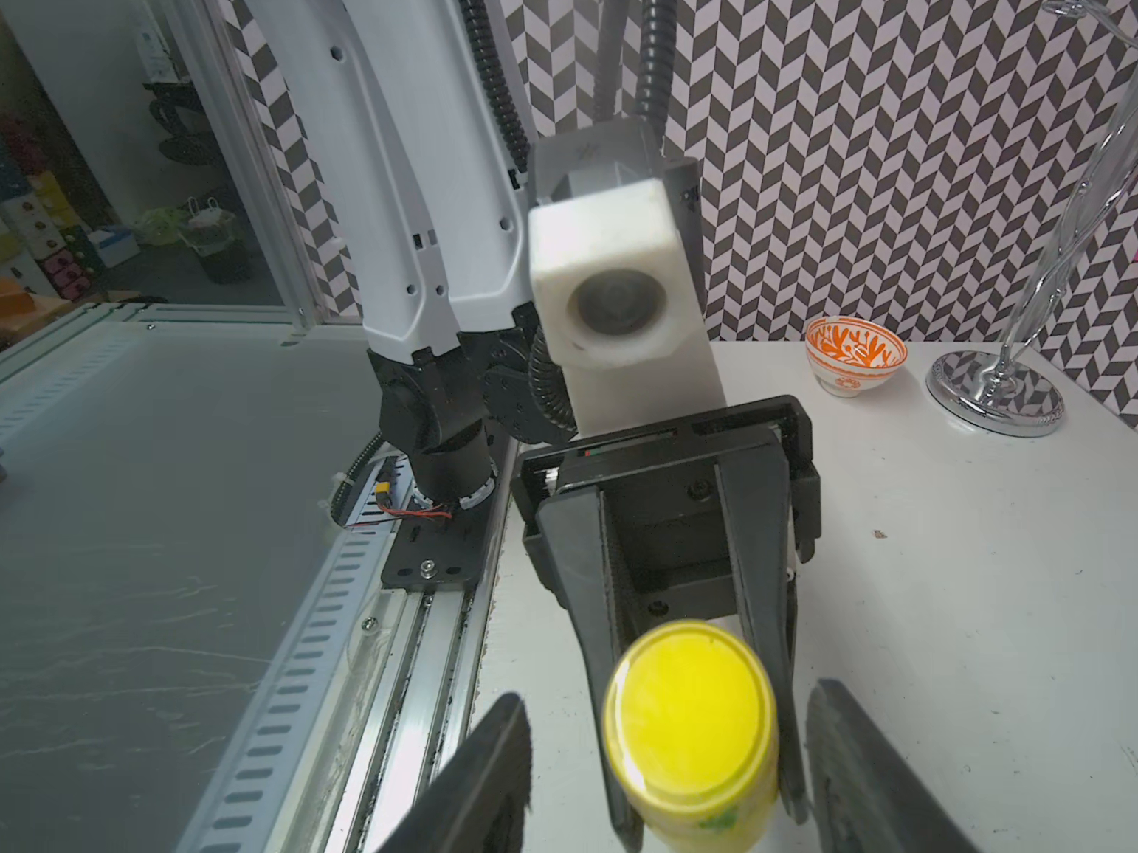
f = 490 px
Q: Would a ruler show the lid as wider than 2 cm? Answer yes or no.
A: yes
